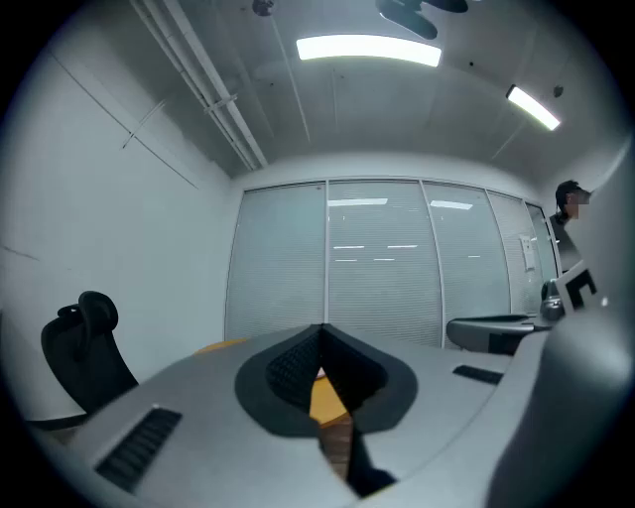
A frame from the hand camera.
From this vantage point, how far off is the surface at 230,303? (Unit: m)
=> It's about 1.363 metres away.
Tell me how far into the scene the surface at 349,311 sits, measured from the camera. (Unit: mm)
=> It's 1176 millimetres away.
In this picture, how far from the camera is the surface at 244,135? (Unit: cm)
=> It's about 123.7 centimetres away.
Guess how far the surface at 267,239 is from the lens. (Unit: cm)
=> It's 149.1 centimetres away.
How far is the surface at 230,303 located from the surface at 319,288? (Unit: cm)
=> Around 94.1 centimetres.
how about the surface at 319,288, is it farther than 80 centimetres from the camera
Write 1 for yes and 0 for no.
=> 1
